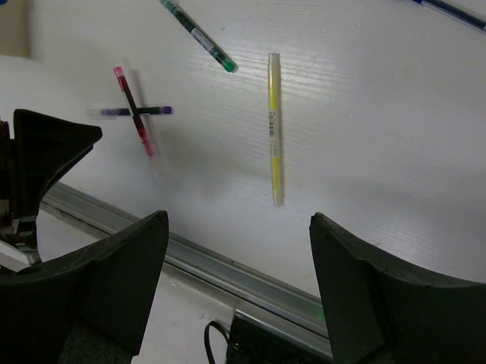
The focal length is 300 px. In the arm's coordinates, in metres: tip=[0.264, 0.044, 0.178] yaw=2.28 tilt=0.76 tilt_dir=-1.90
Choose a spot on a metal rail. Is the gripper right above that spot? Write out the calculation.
Metal rail: pixel (229, 265)
Where the gripper would land: (316, 164)
Offset right in the image ≈ -0.105 m
Offset up in the image ≈ -0.138 m
Image right, in the arm's axes = (cos(yaw), sin(yaw)) = (cos(2.28), sin(2.28)) = (-0.651, 0.759)
Image up, in the arm's axes = (-sin(yaw), cos(yaw)) = (-0.759, -0.651)
Move = offset right × image right + offset up × image up = -0.105 × (-0.651, 0.759) + (-0.138) × (-0.759, -0.651) = (0.173, 0.010) m
Goal = tip + move = (0.264, 0.044) + (0.173, 0.010) = (0.437, 0.054) m
Length of the move = √(0.173² + 0.010²) = 0.173 m
Lined up (within 0.02 m)? 0.173 ≥ 0.02, so no
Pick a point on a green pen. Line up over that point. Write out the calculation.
Green pen: pixel (199, 36)
Where the gripper would land: (316, 164)
Offset right in the image ≈ -0.125 m
Offset up in the image ≈ 0.126 m
Image right, in the arm's axes = (cos(yaw), sin(yaw)) = (cos(2.28), sin(2.28)) = (-0.651, 0.759)
Image up, in the arm's axes = (-sin(yaw), cos(yaw)) = (-0.759, -0.651)
Move = offset right × image right + offset up × image up = -0.125 × (-0.651, 0.759) + 0.126 × (-0.759, -0.651) = (-0.014, -0.177) m
Goal = tip + move = (0.264, 0.044) + (-0.014, -0.177) = (0.250, -0.133) m
Length of the move = √((-0.014)² + (-0.177)²) = 0.178 m
Lined up already (within 0.02 m)? 0.178 ≥ 0.02, so no
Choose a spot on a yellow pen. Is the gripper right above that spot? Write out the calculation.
Yellow pen: pixel (273, 125)
Where the gripper would land: (316, 164)
Offset right in the image ≈ -0.043 m
Offset up in the image ≈ 0.037 m
Image right, in the arm's axes = (cos(yaw), sin(yaw)) = (cos(2.28), sin(2.28)) = (-0.651, 0.759)
Image up, in the arm's axes = (-sin(yaw), cos(yaw)) = (-0.759, -0.651)
Move = offset right × image right + offset up × image up = -0.043 × (-0.651, 0.759) + 0.037 × (-0.759, -0.651) = (0.000, -0.057) m
Goal = tip + move = (0.264, 0.044) + (0.000, -0.057) = (0.264, -0.013) m
Length of the move = √(0.000² + (-0.057)²) = 0.057 m
Lined up (within 0.02 m)? 0.057 ≥ 0.02, so no
